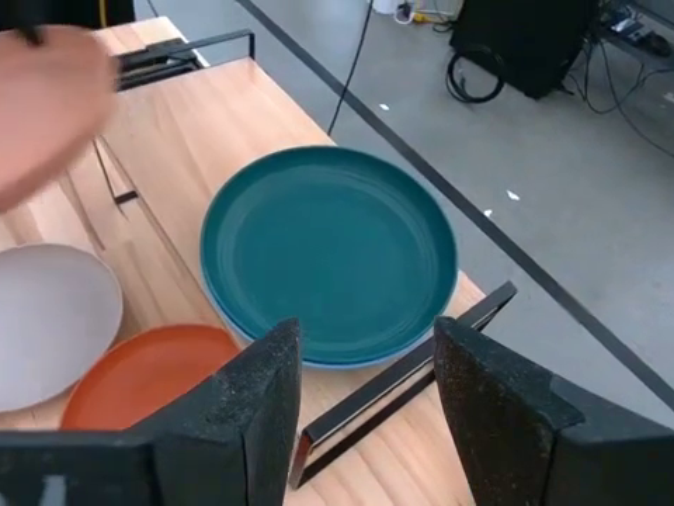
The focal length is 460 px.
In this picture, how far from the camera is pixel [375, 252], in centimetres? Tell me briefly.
Around 36.1 centimeters.

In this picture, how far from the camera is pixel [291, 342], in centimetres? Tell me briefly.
Around 9.3 centimeters.

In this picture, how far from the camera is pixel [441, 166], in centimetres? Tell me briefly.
Around 196.9 centimeters.

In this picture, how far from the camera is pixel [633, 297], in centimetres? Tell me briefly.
Around 169.4 centimeters.

